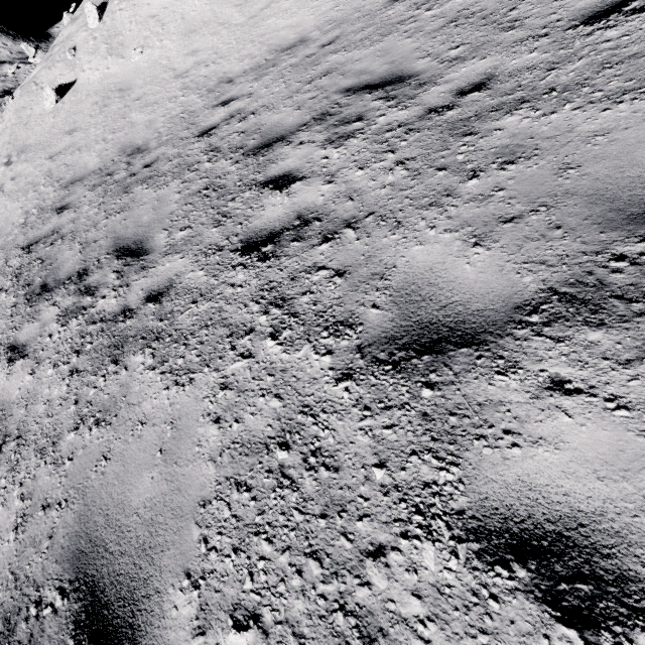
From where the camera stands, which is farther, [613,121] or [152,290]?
[152,290]

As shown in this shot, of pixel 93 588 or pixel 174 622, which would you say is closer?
pixel 174 622

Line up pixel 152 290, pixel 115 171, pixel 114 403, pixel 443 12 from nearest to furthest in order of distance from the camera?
pixel 114 403
pixel 152 290
pixel 443 12
pixel 115 171

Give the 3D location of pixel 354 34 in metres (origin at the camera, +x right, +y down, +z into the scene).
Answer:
(0.57, -5.15, 5.77)

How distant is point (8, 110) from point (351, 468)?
19.1 m

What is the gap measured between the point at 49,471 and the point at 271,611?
243 cm

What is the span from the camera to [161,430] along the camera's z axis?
2.54 metres

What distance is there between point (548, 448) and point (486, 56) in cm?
423

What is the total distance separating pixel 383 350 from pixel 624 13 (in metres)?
4.03

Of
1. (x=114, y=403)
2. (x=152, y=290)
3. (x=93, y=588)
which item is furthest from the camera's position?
(x=152, y=290)

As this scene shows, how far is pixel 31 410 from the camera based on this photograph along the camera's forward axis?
3.43 metres

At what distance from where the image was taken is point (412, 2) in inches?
213

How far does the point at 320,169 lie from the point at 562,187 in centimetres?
244

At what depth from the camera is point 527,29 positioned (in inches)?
141

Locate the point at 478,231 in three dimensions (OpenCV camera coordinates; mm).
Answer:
(1116, -653, 2311)

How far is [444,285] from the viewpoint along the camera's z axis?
85.7 inches

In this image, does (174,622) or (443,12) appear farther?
(443,12)

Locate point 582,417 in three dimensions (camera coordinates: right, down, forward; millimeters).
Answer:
(1188, 436, 1477)

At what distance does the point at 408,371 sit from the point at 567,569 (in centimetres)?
106

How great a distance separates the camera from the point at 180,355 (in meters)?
2.96

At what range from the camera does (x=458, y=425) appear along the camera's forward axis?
1.68 metres

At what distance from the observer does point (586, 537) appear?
127 cm

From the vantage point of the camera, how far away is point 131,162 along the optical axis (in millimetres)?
6855
